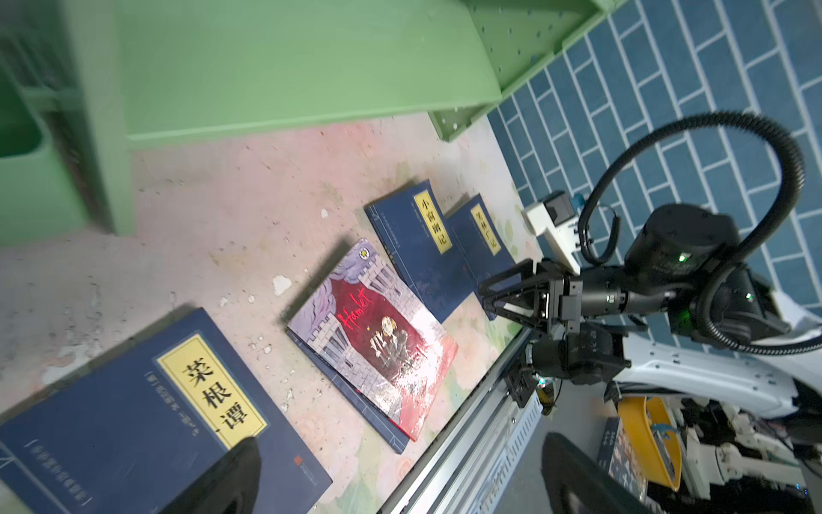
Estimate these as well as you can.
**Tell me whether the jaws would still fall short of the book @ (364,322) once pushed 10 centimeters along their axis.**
yes

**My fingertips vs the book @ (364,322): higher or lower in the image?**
lower

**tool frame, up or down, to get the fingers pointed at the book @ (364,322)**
down

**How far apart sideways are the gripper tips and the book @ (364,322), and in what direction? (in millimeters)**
39 millimeters left

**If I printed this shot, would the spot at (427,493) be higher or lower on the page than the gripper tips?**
lower

